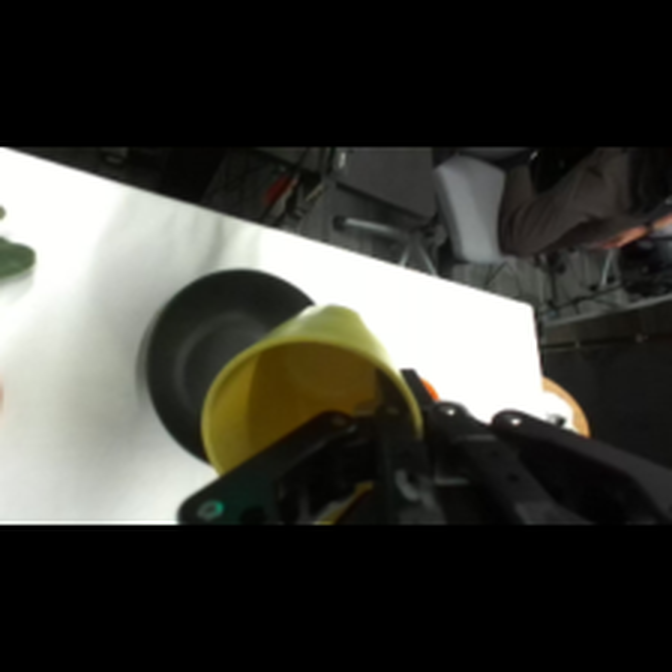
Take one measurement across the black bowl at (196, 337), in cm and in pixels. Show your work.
True size ≈ 14.4 cm
Edge pixels: (160, 417), (258, 273)
Apparent size = sqrt((258 - 160)^2 + (417 - 273)^2) = 174 px
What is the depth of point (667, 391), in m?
1.149
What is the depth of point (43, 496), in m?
0.267
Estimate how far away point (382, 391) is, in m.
0.140
